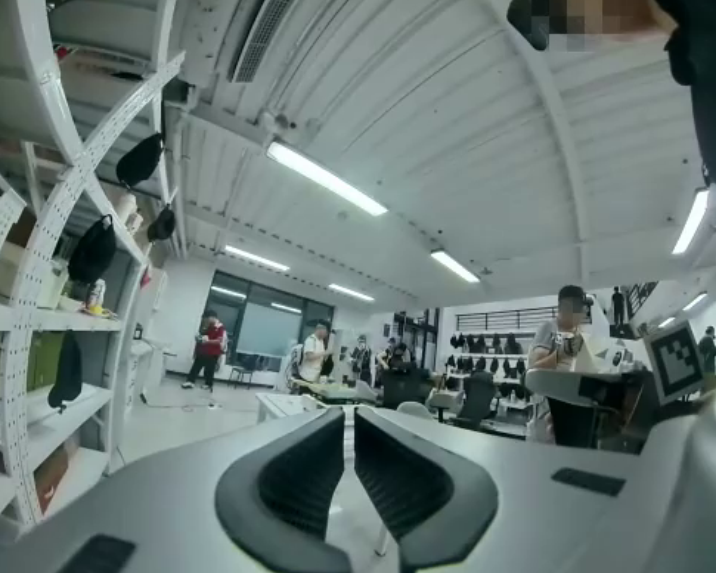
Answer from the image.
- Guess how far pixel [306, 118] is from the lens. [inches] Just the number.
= 65.8
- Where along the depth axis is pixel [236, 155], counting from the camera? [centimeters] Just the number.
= 209.4
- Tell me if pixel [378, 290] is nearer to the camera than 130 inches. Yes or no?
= No.
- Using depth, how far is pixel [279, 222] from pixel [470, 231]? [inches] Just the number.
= 110.4
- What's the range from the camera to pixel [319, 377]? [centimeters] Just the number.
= 285.0
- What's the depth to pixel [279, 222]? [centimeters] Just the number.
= 333.5
